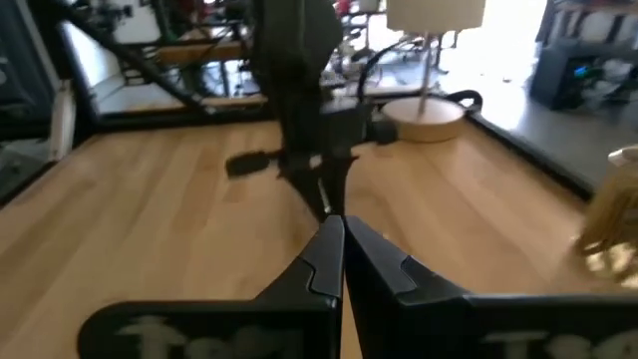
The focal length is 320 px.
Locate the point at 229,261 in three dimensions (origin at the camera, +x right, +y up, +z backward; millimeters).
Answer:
(-87, -85, -322)

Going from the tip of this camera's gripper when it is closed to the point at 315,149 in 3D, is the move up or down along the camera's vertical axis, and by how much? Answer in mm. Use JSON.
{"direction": "up", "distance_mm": 45}

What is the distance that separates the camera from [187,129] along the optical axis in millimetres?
638

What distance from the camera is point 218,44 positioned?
1.570 m

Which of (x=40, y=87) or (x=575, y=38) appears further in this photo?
(x=575, y=38)

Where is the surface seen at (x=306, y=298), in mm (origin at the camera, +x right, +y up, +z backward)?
(-2, -21, -57)

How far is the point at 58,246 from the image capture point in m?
0.351

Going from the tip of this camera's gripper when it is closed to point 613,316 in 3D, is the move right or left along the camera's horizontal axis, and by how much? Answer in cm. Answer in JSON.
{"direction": "right", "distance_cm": 2.1}

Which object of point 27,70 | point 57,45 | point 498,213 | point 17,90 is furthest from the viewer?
point 27,70

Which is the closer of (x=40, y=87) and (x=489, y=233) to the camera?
(x=489, y=233)

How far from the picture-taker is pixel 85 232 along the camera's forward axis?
1.211ft

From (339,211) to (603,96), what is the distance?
3.664 m

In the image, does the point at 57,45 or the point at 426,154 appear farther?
the point at 57,45

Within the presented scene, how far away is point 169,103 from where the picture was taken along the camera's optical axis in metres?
0.710

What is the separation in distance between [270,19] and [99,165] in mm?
423

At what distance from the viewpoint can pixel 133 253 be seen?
1.106 feet

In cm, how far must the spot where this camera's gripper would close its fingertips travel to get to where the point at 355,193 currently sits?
31.0

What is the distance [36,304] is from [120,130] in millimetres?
425

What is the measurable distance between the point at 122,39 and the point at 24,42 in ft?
5.814

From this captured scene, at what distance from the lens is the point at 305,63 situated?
0.831 feet

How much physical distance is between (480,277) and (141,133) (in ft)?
2.035

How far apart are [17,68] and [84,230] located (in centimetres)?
319.9

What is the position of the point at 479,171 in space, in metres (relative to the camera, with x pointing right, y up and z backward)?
(0.229, 0.008, -0.454)

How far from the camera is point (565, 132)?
2519 millimetres

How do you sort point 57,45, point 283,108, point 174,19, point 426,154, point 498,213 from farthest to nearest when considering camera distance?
point 174,19
point 57,45
point 426,154
point 498,213
point 283,108

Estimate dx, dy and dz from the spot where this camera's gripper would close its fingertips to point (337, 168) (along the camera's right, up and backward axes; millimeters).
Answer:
(9, 27, -212)

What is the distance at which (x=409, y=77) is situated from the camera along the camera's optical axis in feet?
13.096
